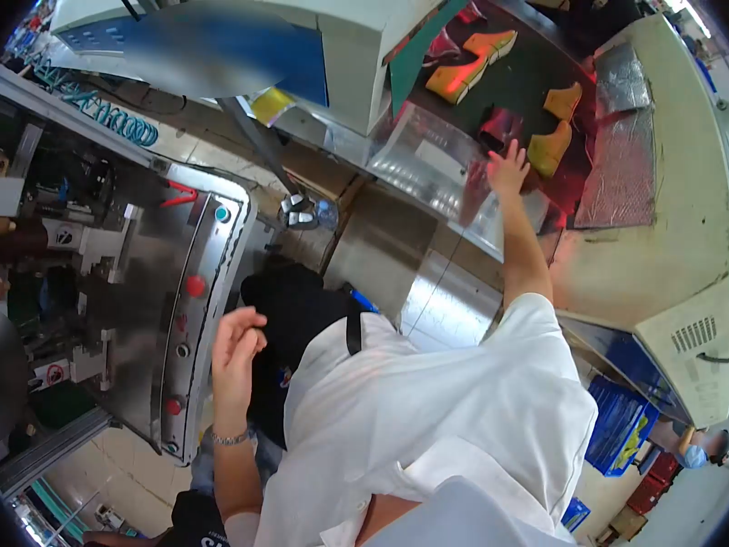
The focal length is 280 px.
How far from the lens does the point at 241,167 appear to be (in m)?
1.307

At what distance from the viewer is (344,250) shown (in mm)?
1294

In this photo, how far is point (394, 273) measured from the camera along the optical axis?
4.631 feet

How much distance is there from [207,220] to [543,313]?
577 mm

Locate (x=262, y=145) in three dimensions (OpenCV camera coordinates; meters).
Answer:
(-0.296, -0.371, 0.717)

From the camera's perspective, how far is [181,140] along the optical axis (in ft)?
4.198

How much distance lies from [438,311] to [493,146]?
100.6 centimetres

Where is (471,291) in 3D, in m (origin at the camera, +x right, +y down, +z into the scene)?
(0.587, 0.100, 1.462)

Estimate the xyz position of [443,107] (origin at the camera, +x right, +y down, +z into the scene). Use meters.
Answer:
(0.216, -0.460, 0.654)

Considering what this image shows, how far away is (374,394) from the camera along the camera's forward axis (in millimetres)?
291

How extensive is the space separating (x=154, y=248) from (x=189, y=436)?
0.432 metres

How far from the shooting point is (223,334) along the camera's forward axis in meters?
0.302

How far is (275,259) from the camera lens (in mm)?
1108

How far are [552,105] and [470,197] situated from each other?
507mm

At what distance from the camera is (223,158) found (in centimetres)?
131.9

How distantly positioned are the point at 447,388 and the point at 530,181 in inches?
26.28

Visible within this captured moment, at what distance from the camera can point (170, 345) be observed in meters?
0.461
